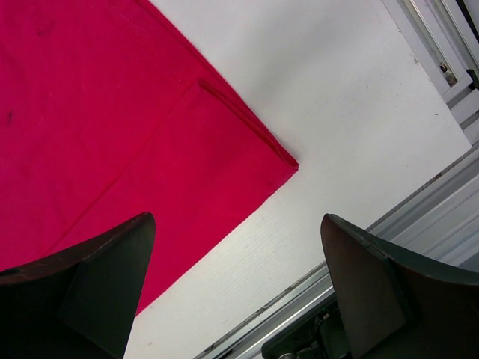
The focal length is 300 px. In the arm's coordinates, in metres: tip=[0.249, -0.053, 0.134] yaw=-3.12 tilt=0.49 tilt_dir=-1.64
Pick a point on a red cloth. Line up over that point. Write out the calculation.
Red cloth: at (122, 126)
Where the gripper would land: (227, 147)
Error right in the image ≈ -0.092 m
Error up in the image ≈ 0.019 m
Image right, in the arm's axes = (cos(yaw), sin(yaw)) = (cos(-3.12), sin(-3.12)) = (-1.000, -0.022)
Image up, in the arm's axes = (-sin(yaw), cos(yaw)) = (0.022, -1.000)
Move = error right * image right + error up * image up = -0.092 * (-1.000, -0.022) + 0.019 * (0.022, -1.000) = (0.092, -0.017) m
Target = tip + move = (0.249, -0.053) + (0.092, -0.017) = (0.341, -0.070) m
Distance to move = sqrt(0.092^2 + (-0.017)^2) = 0.094 m
Lined up before the move (within 0.02 m)? 0.094 >= 0.02, so no
